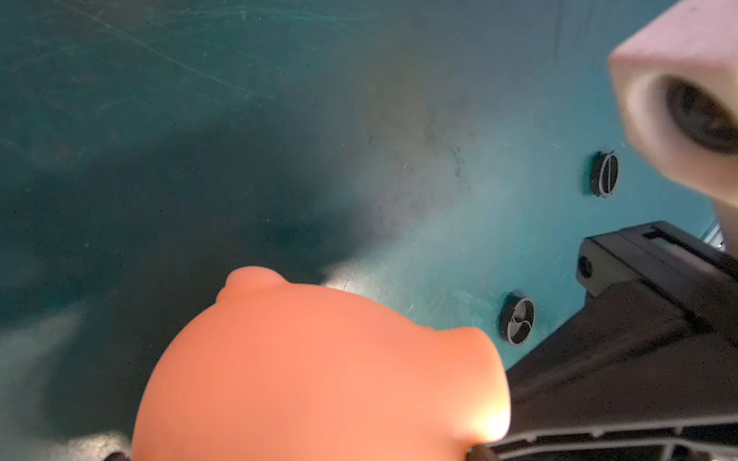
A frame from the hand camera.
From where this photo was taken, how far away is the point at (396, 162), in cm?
The point at (396, 162) sits about 19 cm away.

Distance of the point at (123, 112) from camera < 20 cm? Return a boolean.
true

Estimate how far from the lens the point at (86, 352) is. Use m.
Roughly 0.11 m from the viewpoint.

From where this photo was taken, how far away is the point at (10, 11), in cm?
It's roughly 9 cm from the lens.

